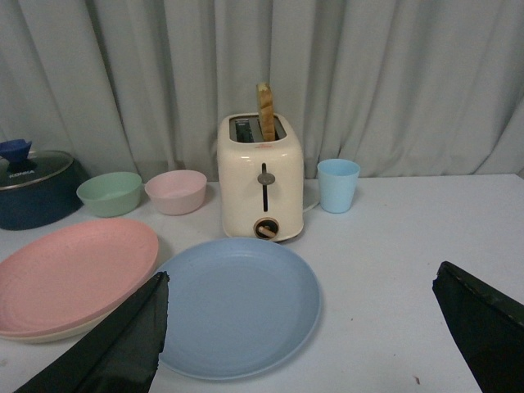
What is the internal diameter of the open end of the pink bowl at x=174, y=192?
Around 0.11 meters
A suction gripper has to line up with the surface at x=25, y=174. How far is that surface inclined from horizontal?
Around 5°
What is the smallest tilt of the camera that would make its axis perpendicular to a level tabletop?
Around 60°
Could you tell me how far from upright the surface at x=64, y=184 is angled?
Around 2°
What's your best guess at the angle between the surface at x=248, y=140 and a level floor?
Around 2°
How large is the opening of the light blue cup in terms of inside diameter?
Around 0.07 meters
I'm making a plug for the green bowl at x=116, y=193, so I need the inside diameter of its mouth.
Around 0.11 meters
